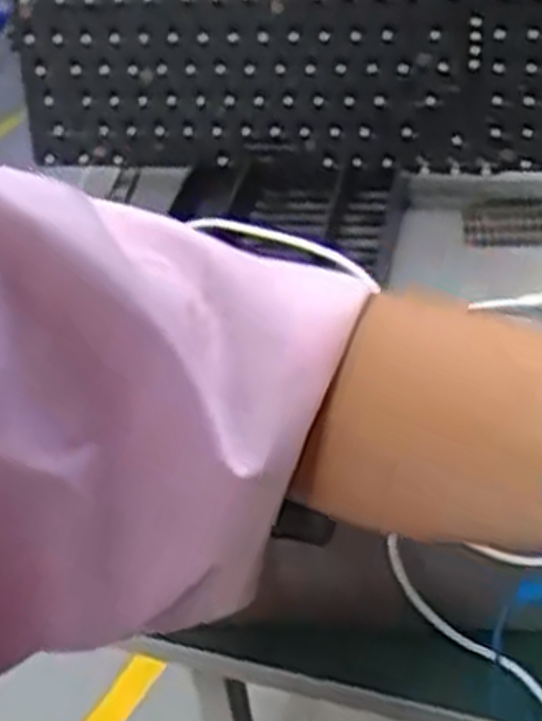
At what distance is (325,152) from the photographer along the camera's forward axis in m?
0.714

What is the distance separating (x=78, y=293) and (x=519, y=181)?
0.469 m

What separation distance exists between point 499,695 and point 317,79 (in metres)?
0.384

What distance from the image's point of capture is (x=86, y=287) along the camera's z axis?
0.867ft

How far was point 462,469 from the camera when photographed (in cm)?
29.0

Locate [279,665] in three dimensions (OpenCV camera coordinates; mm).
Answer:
(5, 184, 659)

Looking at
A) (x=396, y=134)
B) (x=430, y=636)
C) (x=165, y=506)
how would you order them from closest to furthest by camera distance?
(x=165, y=506) → (x=430, y=636) → (x=396, y=134)

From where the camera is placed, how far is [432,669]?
2.066 feet

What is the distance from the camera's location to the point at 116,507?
0.865 feet

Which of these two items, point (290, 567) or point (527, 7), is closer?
point (527, 7)

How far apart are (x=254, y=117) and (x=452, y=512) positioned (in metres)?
0.470

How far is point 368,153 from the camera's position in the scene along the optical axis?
0.708 m

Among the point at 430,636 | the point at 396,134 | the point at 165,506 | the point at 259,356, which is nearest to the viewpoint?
the point at 165,506

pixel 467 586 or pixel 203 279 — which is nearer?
pixel 203 279

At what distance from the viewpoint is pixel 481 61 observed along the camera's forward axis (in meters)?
0.674

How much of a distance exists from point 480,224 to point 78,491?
0.489 meters

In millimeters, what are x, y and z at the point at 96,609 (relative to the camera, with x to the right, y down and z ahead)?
(-43, 62, 271)

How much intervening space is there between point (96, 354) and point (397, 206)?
0.479 meters

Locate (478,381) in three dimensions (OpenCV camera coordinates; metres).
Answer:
(0.051, 0.005, 0.269)

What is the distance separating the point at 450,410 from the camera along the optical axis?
280 millimetres

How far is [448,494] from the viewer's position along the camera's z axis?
29.6 cm

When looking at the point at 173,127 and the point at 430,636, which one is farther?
the point at 173,127
